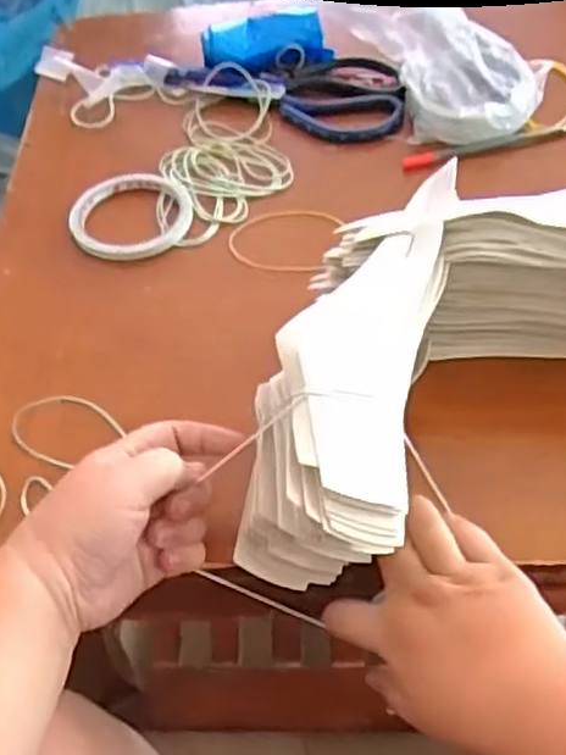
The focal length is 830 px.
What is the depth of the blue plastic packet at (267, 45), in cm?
73.6
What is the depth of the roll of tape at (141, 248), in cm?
64.8
